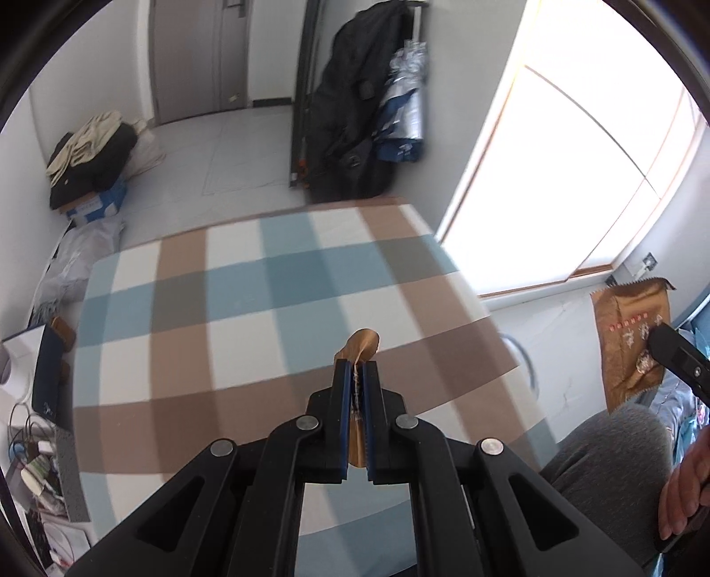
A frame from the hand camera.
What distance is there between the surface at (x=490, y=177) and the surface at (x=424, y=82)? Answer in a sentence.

The surface at (x=424, y=82) lies at a distance from the surface at (x=490, y=177) of about 7.7 inches.

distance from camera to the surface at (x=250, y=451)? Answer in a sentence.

The range from the camera to the surface at (x=250, y=451) is 2.7 inches.

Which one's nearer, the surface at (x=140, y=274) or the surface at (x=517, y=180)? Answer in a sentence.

The nearer to the camera, of the surface at (x=140, y=274) and the surface at (x=517, y=180), is the surface at (x=140, y=274).

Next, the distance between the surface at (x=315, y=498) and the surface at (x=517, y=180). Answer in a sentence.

The distance separating the surface at (x=315, y=498) and the surface at (x=517, y=180) is roughly 19.7 inches.

